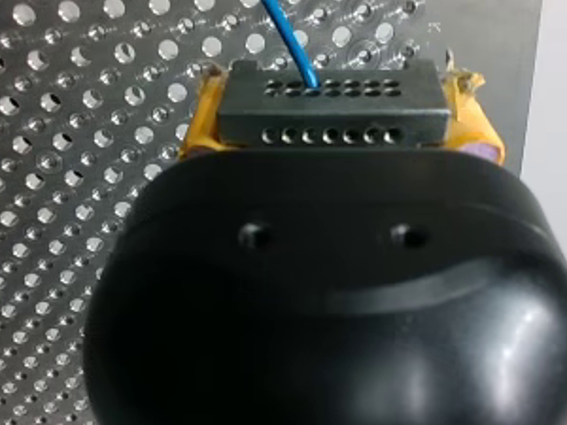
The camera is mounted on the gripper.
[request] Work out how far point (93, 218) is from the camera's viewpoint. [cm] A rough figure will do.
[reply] 29
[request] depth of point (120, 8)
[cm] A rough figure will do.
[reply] 26
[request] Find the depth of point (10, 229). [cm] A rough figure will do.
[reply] 29
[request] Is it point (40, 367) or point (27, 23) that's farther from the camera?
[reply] point (40, 367)
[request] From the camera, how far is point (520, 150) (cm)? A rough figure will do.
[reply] 29
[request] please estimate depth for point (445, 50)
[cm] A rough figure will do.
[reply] 26
